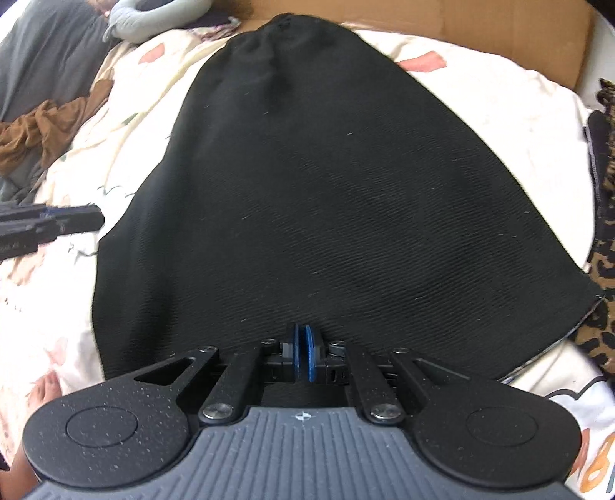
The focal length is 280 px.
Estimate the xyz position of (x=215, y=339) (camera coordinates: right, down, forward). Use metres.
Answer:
(-0.060, 0.054, 0.180)

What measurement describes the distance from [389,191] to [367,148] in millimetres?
46

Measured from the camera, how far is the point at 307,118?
24.1cm

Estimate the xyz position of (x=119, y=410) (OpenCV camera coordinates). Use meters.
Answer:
(-0.043, 0.035, 0.049)

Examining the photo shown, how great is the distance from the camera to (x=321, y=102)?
9.72 inches

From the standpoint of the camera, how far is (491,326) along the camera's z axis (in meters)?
0.141

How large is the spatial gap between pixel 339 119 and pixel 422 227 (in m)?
0.128

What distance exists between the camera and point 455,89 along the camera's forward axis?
243mm

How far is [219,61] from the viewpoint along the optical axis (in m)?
0.331

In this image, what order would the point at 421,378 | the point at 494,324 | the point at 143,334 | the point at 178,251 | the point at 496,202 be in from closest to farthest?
1. the point at 421,378
2. the point at 494,324
3. the point at 496,202
4. the point at 143,334
5. the point at 178,251

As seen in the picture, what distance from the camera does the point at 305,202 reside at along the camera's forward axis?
0.205 m

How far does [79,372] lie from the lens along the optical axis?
0.626 ft

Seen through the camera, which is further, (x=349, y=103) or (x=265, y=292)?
(x=349, y=103)

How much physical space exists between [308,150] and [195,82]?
23.7 centimetres

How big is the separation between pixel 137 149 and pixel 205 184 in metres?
0.175

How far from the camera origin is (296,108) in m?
0.250

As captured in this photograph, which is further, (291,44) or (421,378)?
(291,44)
